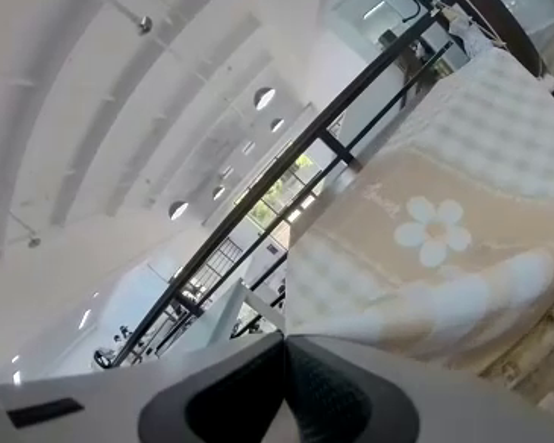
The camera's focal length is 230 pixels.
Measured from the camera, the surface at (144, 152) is 425 cm away.
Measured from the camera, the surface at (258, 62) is 464 cm away.
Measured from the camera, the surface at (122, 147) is 366 cm away.
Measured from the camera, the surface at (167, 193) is 567 cm away.
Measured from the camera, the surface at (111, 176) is 389 cm away.
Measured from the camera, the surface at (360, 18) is 287 cm away.
